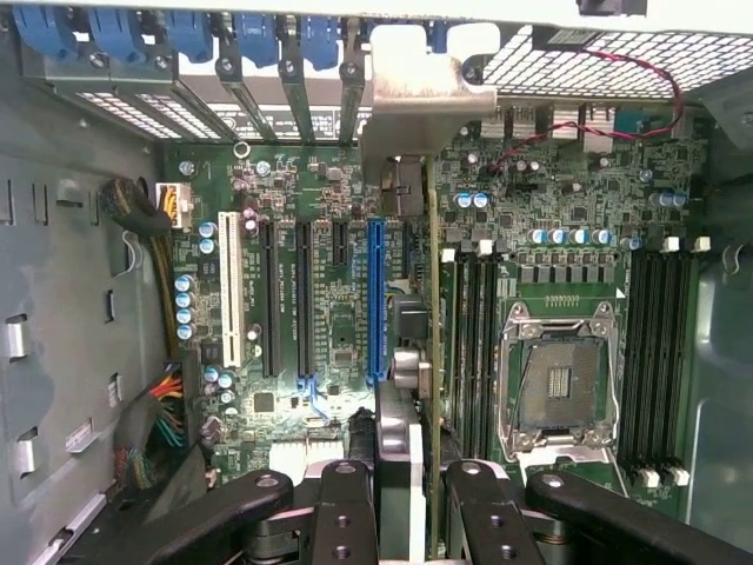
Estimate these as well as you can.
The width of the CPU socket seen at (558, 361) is 0.075 metres.
